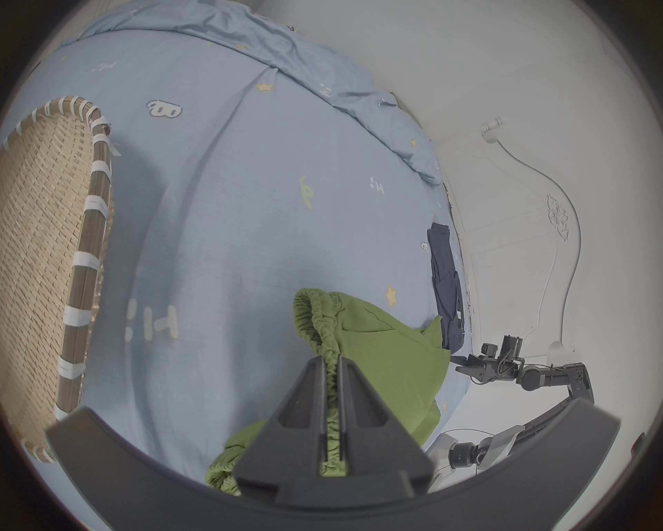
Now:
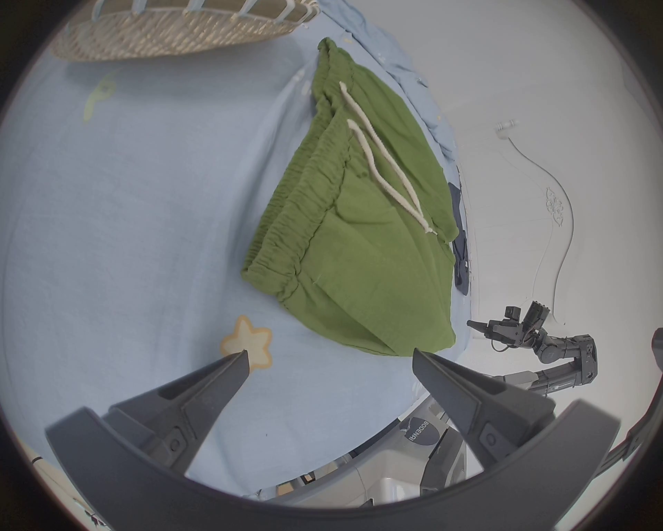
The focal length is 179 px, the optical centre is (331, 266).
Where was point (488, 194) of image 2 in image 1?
[482, 212]
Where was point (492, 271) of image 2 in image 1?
[493, 301]
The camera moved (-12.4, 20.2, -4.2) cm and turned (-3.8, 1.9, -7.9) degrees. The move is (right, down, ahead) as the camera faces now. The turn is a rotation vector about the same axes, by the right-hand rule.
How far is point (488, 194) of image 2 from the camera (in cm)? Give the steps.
In image 1: (482, 212)
Lens distortion: too large to triangulate
Depth ≈ 81.3 cm
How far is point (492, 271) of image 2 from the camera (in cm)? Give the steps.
In image 1: (493, 301)
Lens distortion: too large to triangulate
Depth ≈ 75.2 cm
